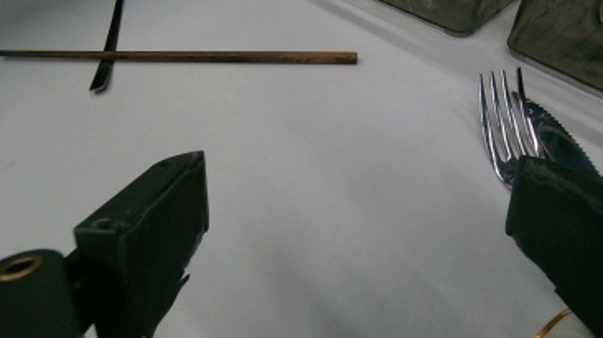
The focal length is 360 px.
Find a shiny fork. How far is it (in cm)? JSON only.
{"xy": [511, 142], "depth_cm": 16.1}
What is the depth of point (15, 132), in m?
0.203
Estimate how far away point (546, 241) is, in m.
0.079
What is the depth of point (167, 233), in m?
0.070
